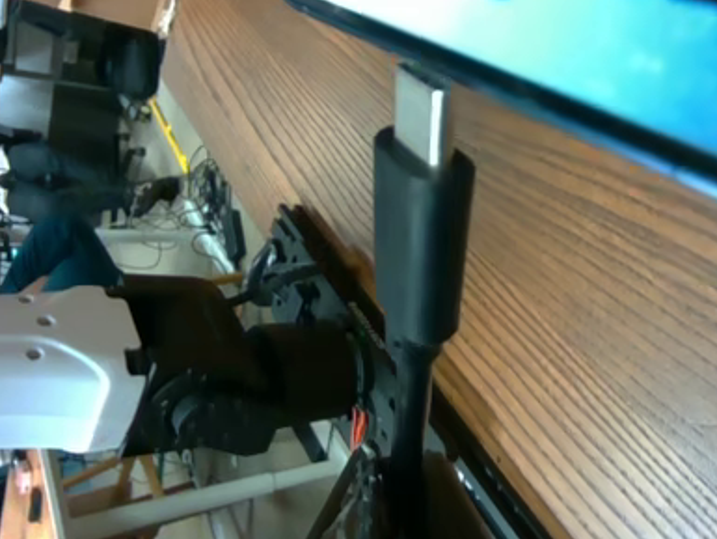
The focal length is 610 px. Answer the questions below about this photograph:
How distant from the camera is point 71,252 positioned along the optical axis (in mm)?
1801

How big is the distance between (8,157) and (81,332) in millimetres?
3546

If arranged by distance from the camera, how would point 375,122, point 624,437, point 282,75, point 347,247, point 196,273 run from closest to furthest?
point 624,437 → point 375,122 → point 347,247 → point 282,75 → point 196,273

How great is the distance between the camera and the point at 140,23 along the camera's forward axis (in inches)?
29.27

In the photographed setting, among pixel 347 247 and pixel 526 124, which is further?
pixel 347 247

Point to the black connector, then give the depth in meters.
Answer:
[421,207], 0.073 meters

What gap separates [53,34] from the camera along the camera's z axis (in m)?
3.532

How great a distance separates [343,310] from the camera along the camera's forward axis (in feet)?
1.309

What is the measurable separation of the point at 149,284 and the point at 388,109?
0.189 metres

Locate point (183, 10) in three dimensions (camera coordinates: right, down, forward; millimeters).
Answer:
(-203, -304, 723)

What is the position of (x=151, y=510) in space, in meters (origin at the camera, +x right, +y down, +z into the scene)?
(-0.660, 0.774, 2.021)

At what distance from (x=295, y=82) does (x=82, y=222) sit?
1.667 m

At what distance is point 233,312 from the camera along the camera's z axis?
0.339m

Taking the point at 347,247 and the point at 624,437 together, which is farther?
the point at 347,247

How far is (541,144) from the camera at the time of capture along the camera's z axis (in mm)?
301

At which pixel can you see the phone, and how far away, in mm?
(663, 40), 34 mm

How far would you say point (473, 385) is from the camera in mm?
340

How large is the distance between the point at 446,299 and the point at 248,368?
25.0cm

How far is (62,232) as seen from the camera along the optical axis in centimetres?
187.5
